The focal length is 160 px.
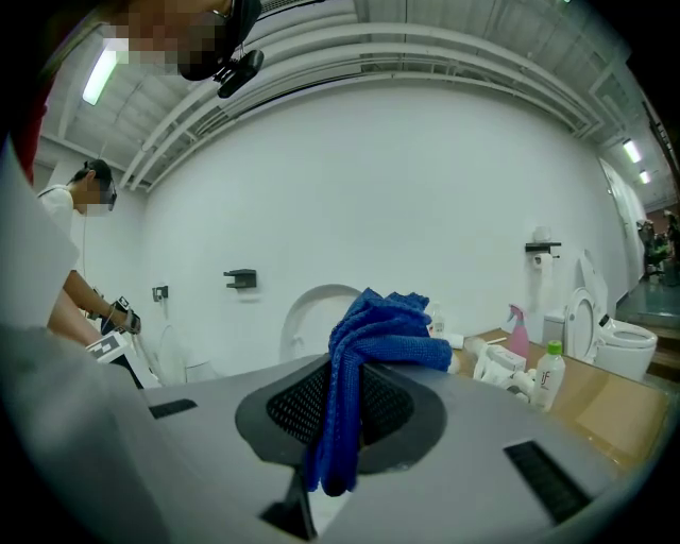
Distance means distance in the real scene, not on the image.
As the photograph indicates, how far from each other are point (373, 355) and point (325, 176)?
0.994 meters

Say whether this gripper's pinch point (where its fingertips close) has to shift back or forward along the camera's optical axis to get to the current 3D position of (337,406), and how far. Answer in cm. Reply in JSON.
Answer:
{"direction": "back", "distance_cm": 2.3}

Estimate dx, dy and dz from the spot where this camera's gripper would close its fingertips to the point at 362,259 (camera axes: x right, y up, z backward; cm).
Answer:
(10.8, 12.2, -67.7)

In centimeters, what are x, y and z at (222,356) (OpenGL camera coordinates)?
(-85.0, -58.7, -90.7)

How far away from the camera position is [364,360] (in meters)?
0.091

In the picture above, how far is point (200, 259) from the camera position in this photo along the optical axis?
3.270 ft

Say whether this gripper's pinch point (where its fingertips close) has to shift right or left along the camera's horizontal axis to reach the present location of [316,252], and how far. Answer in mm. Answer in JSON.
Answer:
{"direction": "left", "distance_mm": 131}

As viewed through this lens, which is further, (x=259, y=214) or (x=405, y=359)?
(x=259, y=214)

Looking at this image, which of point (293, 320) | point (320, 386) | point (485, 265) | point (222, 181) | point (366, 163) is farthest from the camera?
point (222, 181)

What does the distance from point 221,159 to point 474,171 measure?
1969 mm

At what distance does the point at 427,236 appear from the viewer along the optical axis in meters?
0.737

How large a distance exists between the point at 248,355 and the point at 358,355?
109.1 centimetres

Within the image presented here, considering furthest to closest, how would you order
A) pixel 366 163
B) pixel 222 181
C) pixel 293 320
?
pixel 222 181 → pixel 366 163 → pixel 293 320

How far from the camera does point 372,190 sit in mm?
802

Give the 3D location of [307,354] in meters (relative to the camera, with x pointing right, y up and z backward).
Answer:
(-0.118, -0.273, -0.503)

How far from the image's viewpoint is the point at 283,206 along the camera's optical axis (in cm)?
88.8

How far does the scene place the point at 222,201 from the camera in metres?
0.995

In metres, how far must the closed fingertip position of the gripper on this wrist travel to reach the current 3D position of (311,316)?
0.439

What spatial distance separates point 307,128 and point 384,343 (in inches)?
55.82

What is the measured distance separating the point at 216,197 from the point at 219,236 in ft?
1.222

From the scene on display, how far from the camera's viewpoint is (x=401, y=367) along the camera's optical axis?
81 millimetres

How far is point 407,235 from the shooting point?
754 mm

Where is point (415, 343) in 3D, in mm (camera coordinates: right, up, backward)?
(44, -42, -87)

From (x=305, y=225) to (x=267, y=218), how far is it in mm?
273

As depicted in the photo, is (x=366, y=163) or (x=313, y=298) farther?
(x=366, y=163)

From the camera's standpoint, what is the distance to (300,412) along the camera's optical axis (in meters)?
0.066

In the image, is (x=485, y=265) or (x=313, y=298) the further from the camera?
(x=485, y=265)
